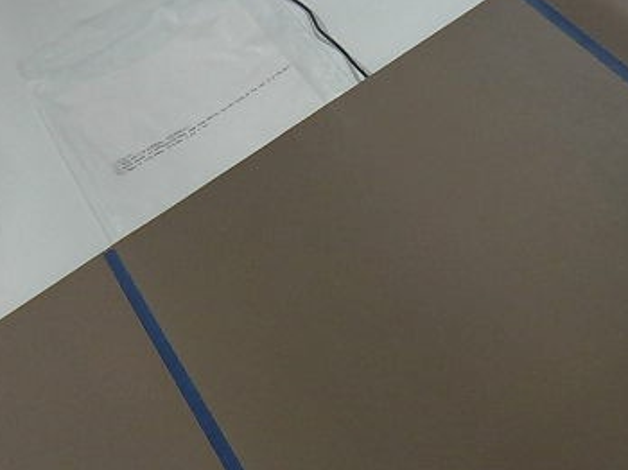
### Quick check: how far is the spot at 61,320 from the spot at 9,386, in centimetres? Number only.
5.9

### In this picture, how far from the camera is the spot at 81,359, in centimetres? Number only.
62.9

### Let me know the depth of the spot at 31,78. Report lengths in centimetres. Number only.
97.9

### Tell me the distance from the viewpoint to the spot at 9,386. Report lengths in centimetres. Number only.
63.5

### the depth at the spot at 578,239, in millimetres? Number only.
565

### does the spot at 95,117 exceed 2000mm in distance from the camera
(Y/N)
N

